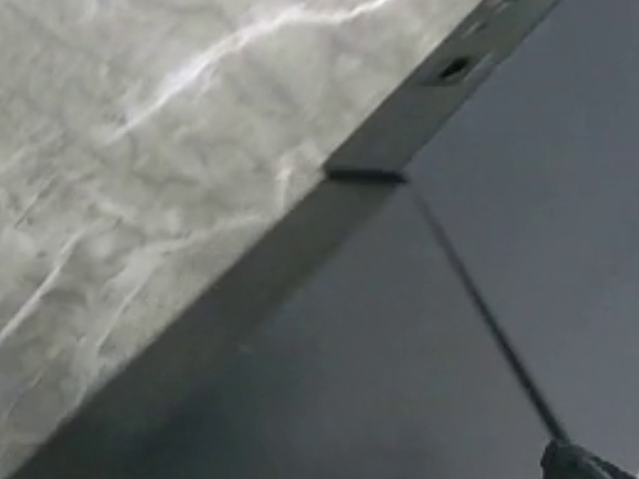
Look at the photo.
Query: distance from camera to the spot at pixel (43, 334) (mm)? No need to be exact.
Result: 162 millimeters
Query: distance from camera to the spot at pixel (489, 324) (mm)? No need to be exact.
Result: 186 millimeters
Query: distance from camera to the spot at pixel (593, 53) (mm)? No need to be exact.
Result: 195 millimeters
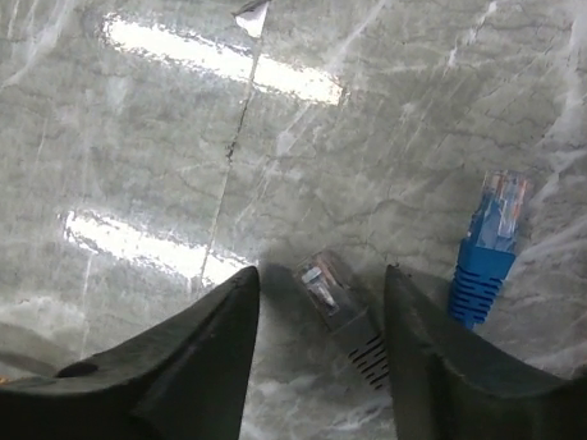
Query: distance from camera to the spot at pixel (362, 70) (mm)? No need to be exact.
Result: 141 millimeters
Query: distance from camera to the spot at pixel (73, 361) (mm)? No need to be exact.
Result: 175 millimeters
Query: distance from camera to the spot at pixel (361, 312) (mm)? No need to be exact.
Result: 149 millimeters
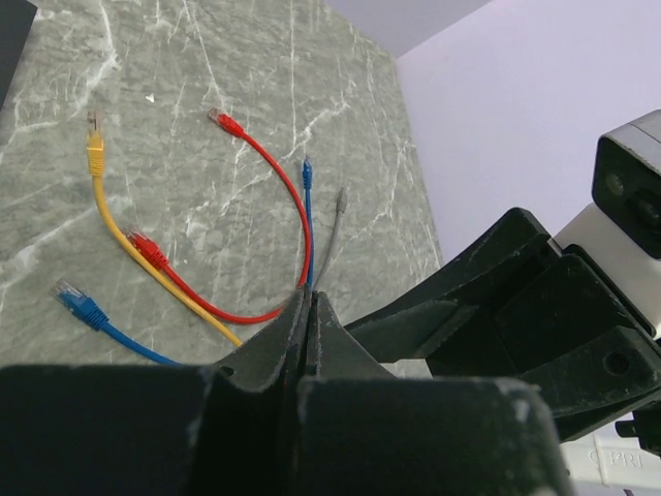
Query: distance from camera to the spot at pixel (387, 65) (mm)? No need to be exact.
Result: 852 millimeters
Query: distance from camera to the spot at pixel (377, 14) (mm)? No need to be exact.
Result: 763 millimeters
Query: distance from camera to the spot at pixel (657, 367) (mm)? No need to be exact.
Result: 131 millimeters
